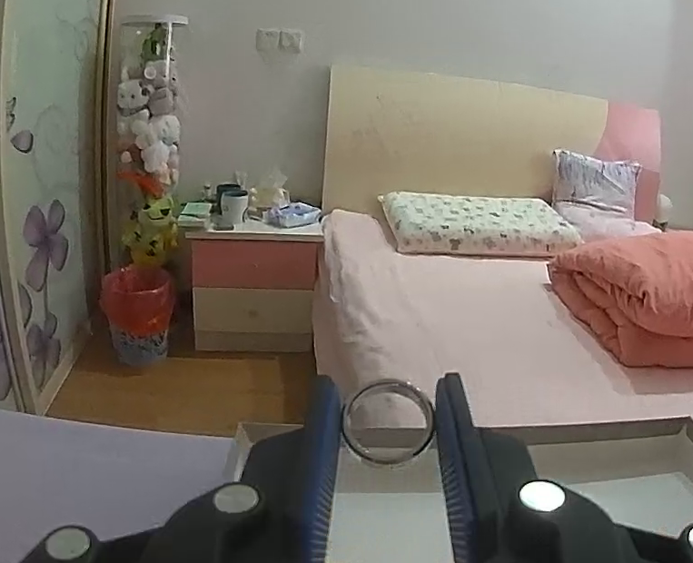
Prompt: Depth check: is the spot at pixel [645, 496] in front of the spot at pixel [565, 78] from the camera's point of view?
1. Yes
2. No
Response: 1

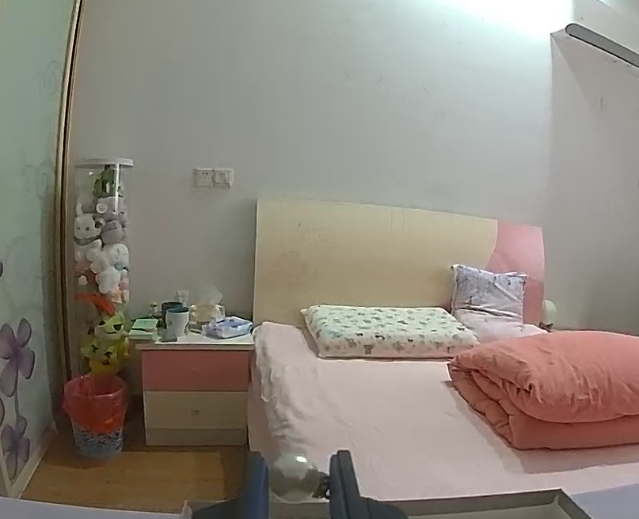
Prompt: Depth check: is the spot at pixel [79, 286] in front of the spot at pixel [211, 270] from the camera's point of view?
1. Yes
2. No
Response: 1

